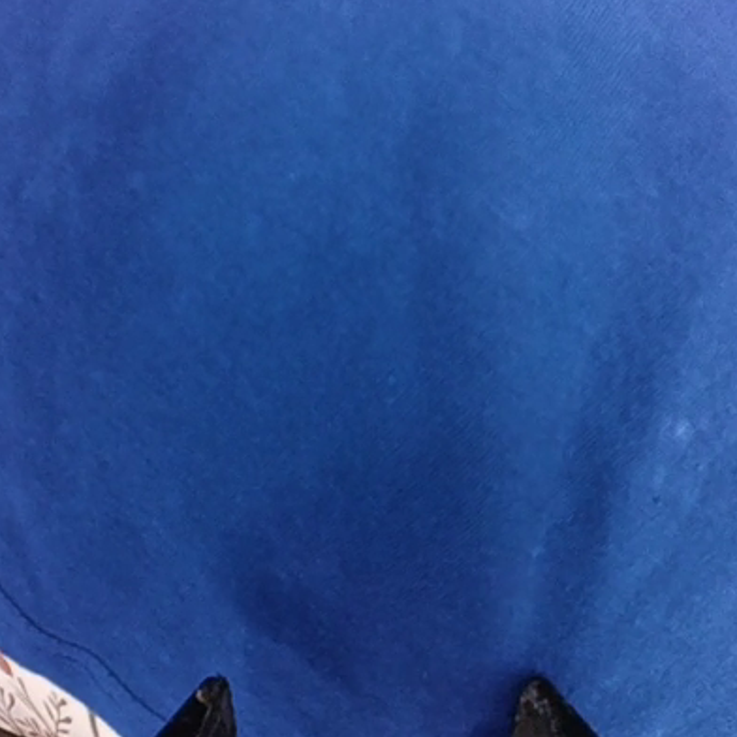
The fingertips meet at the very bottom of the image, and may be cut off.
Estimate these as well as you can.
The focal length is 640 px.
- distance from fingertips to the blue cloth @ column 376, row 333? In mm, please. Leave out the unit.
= 60
